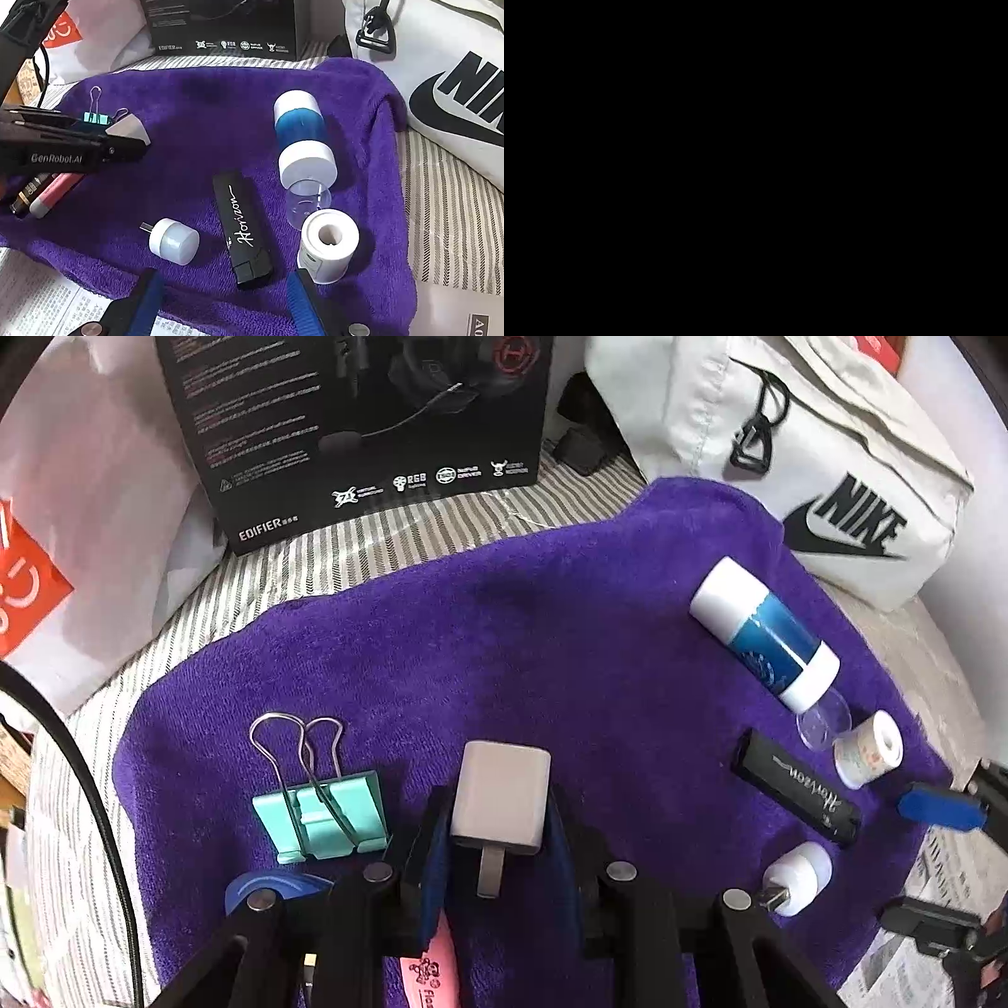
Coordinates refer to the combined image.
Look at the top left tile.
The distance from the camera to the white tape roll at pixel (327,246) is 12.8 cm.
Seen from the camera, the blue-and-white bottle at pixel (304,141) lies at a depth of 16.5 cm.
From where the picture was taken, the black USB stick at pixel (243,230) is about 16.3 cm away.
